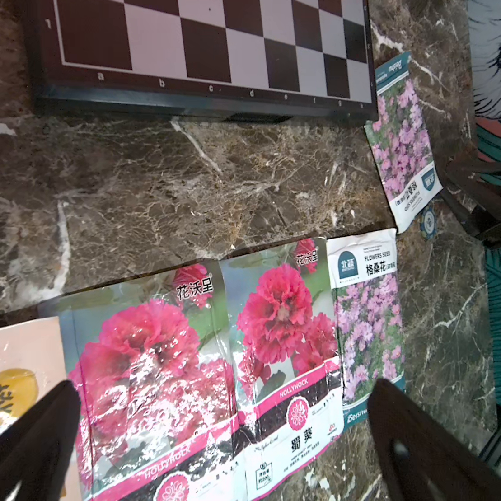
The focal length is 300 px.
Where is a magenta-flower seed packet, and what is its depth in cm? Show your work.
Location: (278, 290)
Endpoints: (273, 247), (294, 470)
Span in pixels = √((294 − 273)² + (470 − 247)²) = 224 px
Actual span ≈ 17.1 cm
Depth = focal length × actual span ÷ span in pixels = 300 × 17.1 ÷ 224 = 22.9 cm
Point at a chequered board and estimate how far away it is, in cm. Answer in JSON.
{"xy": [239, 23], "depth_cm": 19.5}
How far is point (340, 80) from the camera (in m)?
0.253
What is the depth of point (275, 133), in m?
0.250
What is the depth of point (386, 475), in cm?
8.5
